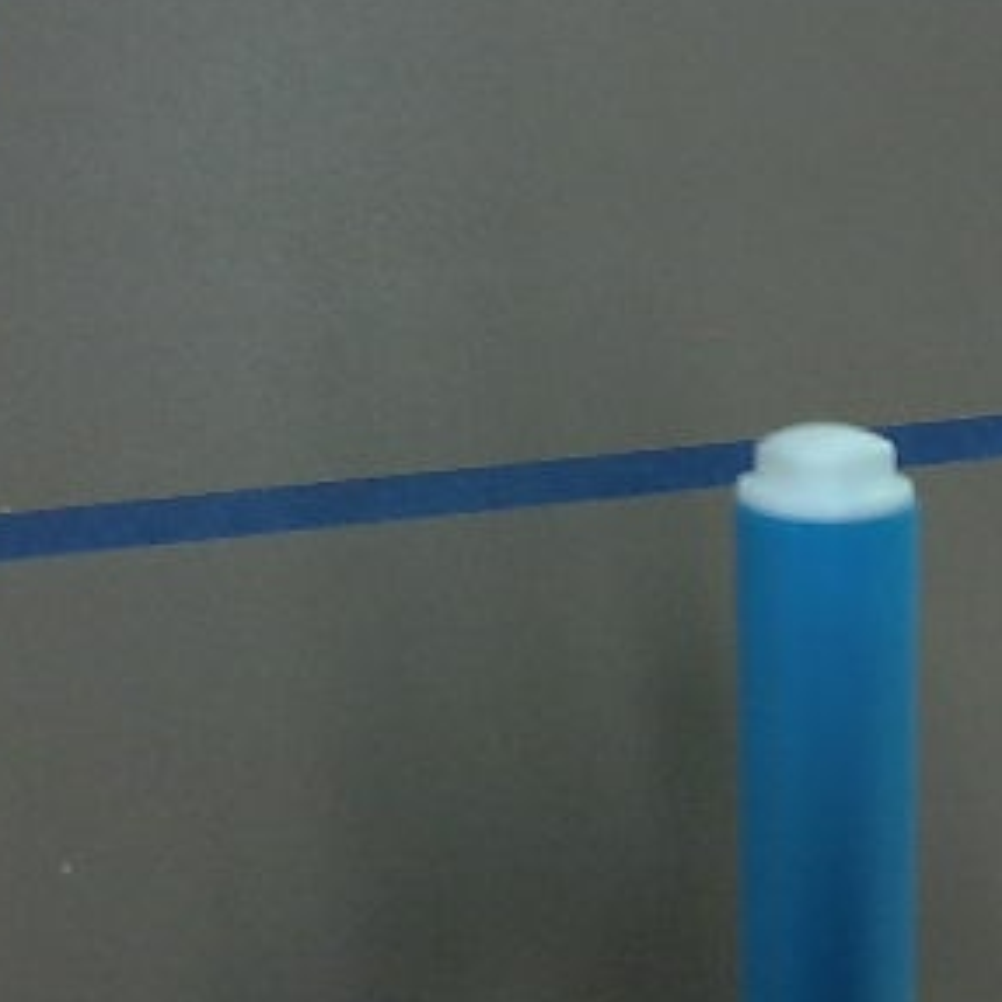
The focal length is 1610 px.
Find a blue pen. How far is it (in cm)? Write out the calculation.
Position in the image: (825, 504)
Opposite edges: (741, 789), (912, 789)
Apparent size = 912 − 741 = 171 px
Physical size ≈ 2.0 cm
Depth = focal length × physical size ÷ apparent size = 1610 × 2.0 ÷ 171 = 18.8 cm
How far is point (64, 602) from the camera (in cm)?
31.3
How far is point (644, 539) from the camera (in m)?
0.332
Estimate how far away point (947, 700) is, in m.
0.320
